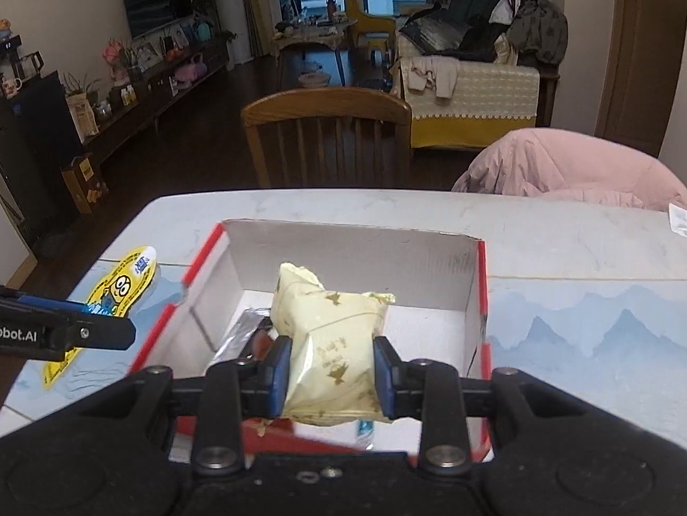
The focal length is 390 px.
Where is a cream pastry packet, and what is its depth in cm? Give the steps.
Location: (331, 342)
Edges: (325, 426), (333, 291)
Span in pixels = sqrt((333 - 325)^2 + (426 - 291)^2) = 135 px
True span: about 5.0 cm
Distance from the camera = focal length * true span / span in pixels = 390 * 5.0 / 135 = 14.4 cm
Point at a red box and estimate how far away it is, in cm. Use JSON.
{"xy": [481, 295], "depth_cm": 31.0}
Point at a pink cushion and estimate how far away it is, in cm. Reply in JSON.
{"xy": [577, 169], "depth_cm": 65.6}
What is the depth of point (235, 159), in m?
2.367
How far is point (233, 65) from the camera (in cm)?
420.7
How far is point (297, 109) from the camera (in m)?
0.967
